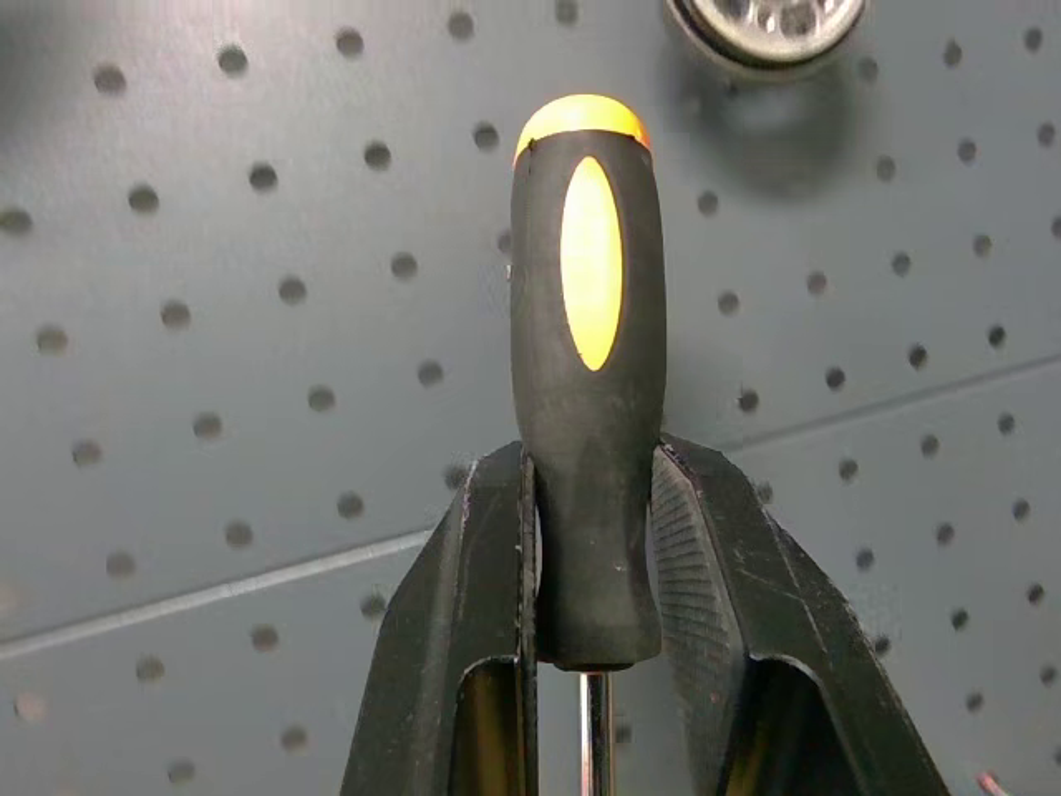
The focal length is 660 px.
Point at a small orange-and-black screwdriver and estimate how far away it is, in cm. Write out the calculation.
Position in the image: (584, 315)
Opposite edges: (524, 444), (654, 444)
Span in the image = 654 - 524 = 130 px
Real span ≈ 1.9 cm
Depth = focal length * real span / span in the image = 660 * 1.9 / 130 = 9.6 cm
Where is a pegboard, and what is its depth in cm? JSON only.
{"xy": [249, 415], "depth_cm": 16.7}
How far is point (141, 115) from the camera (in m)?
0.155
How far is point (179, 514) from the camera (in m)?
0.166
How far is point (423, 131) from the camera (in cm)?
16.9
